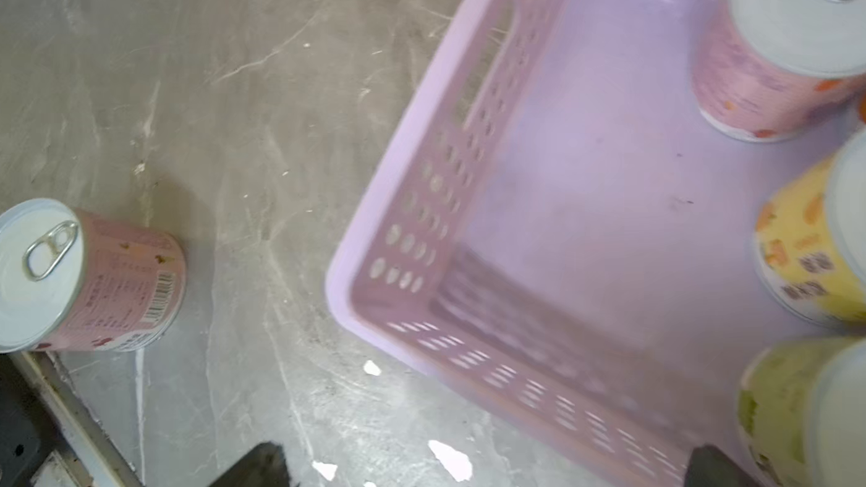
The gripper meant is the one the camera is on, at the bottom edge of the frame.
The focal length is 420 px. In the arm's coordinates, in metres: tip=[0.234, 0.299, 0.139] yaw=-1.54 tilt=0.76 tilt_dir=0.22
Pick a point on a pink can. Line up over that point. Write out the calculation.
Pink can: at (72, 279)
Spot straight below the gripper: (503, 430)
Error right in the picture ≈ -0.221 m
Error up in the picture ≈ 0.055 m
Picture right, in the arm's axes = (cos(yaw), sin(yaw)) = (cos(-1.54), sin(-1.54)) = (0.031, -1.000)
Picture up, in the arm's axes = (-sin(yaw), cos(yaw)) = (1.000, 0.031)
Move = error right * picture right + error up * picture up = -0.221 * (0.031, -1.000) + 0.055 * (1.000, 0.031) = (0.048, 0.223) m
New position = tip + move = (0.234, 0.299) + (0.048, 0.223) = (0.282, 0.522) m
Distance to move = sqrt(0.048^2 + 0.223^2) = 0.228 m
Lined up before the move (within 0.02 m)? 0.228 >= 0.02, so no
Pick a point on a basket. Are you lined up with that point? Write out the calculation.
Basket: at (542, 266)
Spot straight below the gripper: (503, 430)
Error right in the picture ≈ 0.014 m
Error up in the picture ≈ 0.068 m
Picture right, in the arm's axes = (cos(yaw), sin(yaw)) = (cos(-1.54), sin(-1.54)) = (0.031, -1.000)
Picture up, in the arm's axes = (-sin(yaw), cos(yaw)) = (1.000, 0.031)
Move = error right * picture right + error up * picture up = 0.014 * (0.031, -1.000) + 0.068 * (1.000, 0.031) = (0.068, -0.012) m
New position = tip + move = (0.234, 0.299) + (0.068, -0.012) = (0.302, 0.287) m
Distance to move = sqrt(0.068^2 + (-0.012)^2) = 0.069 m
Lined up (within 0.02 m)? 0.069 >= 0.02, so no
